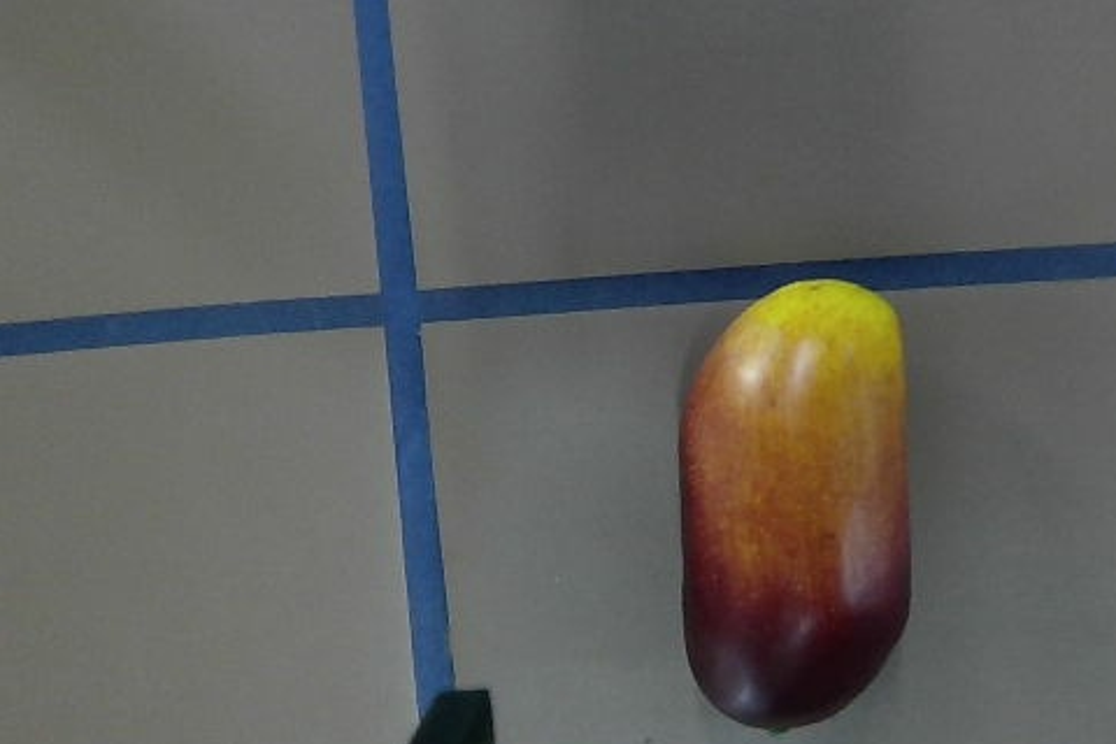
- the mango near (793, 503) len: 11.2 cm
- the mango near (793, 503) width (real): 5.8 cm
- depth reading for the mango near (793, 503): 26.0 cm
